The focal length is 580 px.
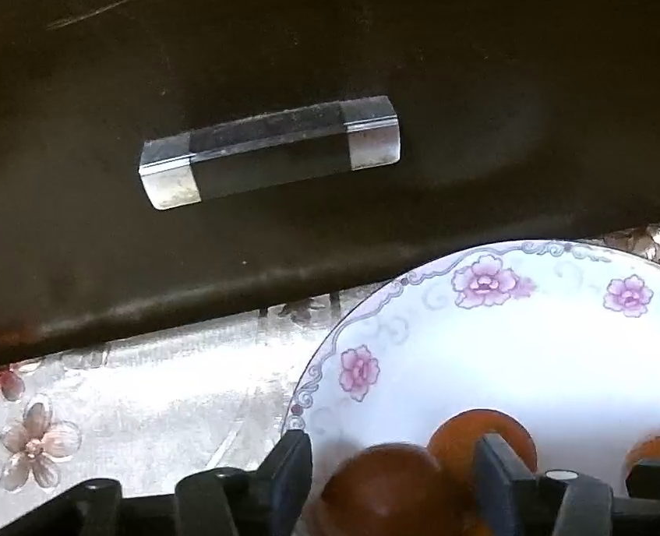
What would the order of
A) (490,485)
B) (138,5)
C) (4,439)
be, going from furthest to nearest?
(4,439) > (138,5) > (490,485)

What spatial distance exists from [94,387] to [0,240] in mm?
75

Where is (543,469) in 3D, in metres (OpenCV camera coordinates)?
(0.073, 0.069, 0.181)

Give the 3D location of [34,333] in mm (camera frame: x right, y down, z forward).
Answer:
(-138, 28, 243)

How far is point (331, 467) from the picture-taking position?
7.11 inches

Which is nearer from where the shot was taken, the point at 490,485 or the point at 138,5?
the point at 490,485

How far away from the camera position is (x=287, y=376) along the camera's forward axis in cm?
22.8

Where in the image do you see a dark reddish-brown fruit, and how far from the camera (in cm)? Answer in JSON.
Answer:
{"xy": [393, 514], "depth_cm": 14.0}

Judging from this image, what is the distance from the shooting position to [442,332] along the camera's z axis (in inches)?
8.61

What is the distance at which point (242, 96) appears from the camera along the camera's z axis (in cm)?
19.3

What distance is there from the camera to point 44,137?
188 millimetres

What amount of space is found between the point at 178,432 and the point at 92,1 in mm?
160

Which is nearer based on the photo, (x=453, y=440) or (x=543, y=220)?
(x=453, y=440)

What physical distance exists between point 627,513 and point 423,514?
0.224 feet

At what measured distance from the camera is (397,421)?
19.9cm

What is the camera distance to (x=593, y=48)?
7.74 inches

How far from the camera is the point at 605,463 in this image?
0.579 ft

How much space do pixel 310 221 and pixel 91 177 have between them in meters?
0.088
